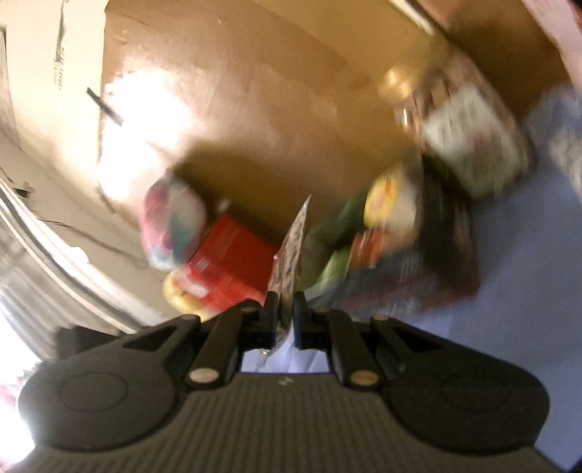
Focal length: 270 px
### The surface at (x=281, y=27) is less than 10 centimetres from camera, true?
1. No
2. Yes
1. No

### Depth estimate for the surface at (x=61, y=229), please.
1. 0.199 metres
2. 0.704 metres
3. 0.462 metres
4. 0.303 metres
2. 0.704 metres

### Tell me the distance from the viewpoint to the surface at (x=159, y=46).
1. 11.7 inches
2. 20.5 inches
1. 11.7 inches

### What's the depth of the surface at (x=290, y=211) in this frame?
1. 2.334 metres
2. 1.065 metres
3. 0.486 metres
3. 0.486 metres

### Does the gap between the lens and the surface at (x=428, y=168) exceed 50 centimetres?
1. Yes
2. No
2. No

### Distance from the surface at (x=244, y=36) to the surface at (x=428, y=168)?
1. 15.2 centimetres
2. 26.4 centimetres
2. 26.4 centimetres

